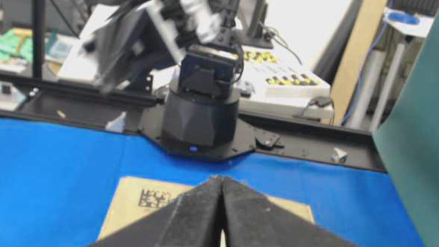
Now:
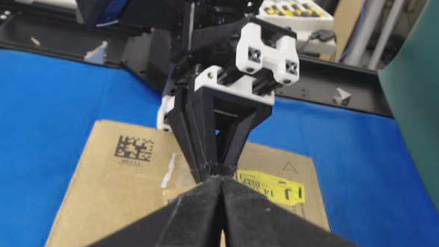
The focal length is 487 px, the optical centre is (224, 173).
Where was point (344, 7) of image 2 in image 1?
[342, 76]
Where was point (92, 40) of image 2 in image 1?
[112, 112]
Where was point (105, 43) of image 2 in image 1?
[123, 113]
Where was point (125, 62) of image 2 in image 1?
[141, 130]
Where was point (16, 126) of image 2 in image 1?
[47, 187]
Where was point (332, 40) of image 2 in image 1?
[329, 106]
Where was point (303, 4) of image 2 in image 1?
[301, 75]
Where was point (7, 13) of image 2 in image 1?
[35, 90]
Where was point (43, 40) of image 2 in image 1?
[68, 113]
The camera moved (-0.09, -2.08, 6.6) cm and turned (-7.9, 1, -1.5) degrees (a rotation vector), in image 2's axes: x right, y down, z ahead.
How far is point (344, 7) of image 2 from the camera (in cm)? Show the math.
In image 1: (342, 76)
Lens distortion: small
Without the rotation = (342, 76) rotated by (7.9, -1, 1.5) degrees = (341, 8)
Disparity in x = 341 - 344 = -3 px, too small to triangulate
Estimated depth ≈ 247.9 cm
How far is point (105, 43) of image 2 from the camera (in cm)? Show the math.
In image 1: (123, 113)
Lens distortion: small
Without the rotation = (123, 113) rotated by (7.9, -1, 1.5) degrees = (114, 40)
Disparity in x = 114 - 105 = 9 px, too small to triangulate
Estimated depth ≈ 73.1 cm
